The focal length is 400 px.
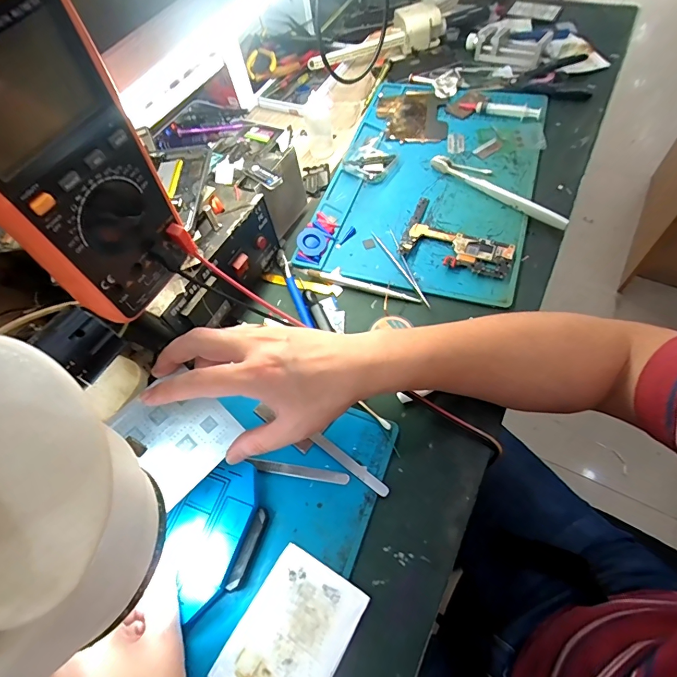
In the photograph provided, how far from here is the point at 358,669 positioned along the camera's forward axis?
0.278 m

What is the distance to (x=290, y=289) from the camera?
0.446 m

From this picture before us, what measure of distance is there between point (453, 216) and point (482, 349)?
0.228 metres

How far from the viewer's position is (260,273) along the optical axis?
0.458m

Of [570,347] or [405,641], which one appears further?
[570,347]

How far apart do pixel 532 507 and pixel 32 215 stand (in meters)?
0.582

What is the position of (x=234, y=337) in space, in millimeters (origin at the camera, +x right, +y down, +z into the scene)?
(-75, -1, 289)

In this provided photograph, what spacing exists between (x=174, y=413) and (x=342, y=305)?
205 millimetres

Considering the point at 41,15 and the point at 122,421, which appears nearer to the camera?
the point at 41,15

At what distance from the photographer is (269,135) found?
60.2 cm

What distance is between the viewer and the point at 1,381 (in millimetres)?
86

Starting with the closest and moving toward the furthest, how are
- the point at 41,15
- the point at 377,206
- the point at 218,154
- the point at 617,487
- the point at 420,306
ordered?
the point at 41,15, the point at 420,306, the point at 377,206, the point at 218,154, the point at 617,487

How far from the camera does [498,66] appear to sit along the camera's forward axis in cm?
61.7

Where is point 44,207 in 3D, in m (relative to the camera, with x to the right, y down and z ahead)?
(-0.145, -0.065, 0.198)

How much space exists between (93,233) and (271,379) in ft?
0.451

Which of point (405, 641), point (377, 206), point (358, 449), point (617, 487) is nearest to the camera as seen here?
point (405, 641)

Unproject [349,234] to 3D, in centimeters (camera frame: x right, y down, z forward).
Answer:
(1.3, -12.4, 47.9)

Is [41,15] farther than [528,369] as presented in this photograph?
No

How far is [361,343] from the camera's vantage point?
0.306 m

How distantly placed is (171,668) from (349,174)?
52.1cm

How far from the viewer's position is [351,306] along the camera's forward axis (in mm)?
434

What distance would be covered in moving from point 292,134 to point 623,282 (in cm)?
111.1

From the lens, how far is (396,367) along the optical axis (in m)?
0.292
